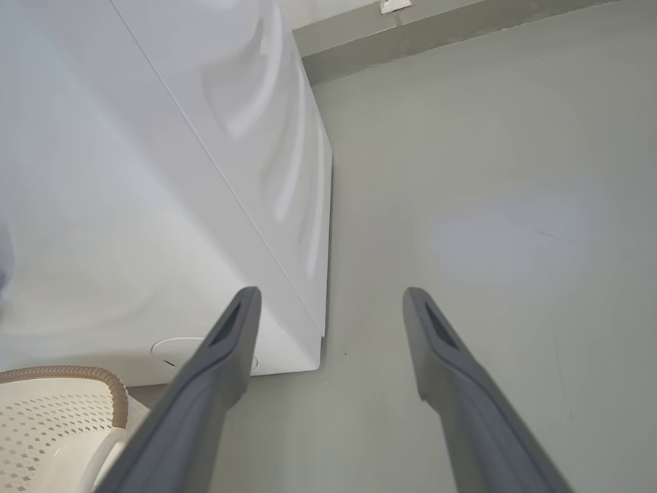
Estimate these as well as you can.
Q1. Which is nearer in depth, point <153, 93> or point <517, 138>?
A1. Point <153, 93>

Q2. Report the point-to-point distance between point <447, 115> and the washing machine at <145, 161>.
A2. 53.1 centimetres

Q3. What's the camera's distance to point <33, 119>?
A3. 15.2 centimetres

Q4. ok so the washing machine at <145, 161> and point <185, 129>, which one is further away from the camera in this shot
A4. Point <185, 129>

